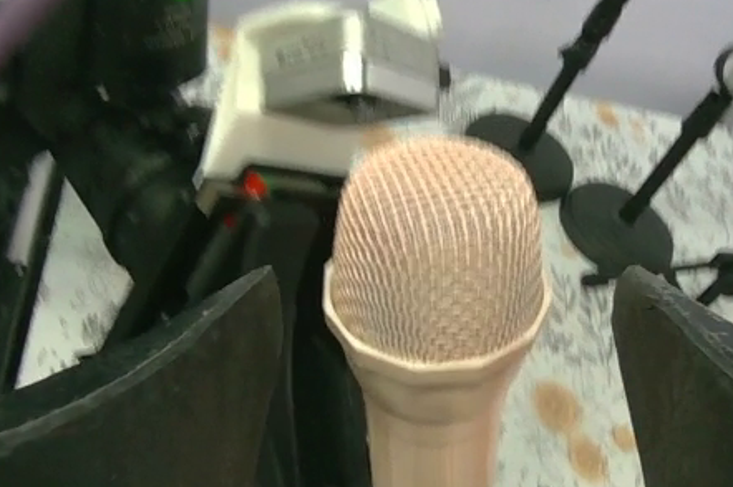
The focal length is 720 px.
what sideways move puts the gripper in line with the white microphone @ (435, 270) in centimeters?
left by 0.2 cm
Tell me the distance between the camera and the white microphone @ (435, 270). In centimeters, please.
13.1 cm
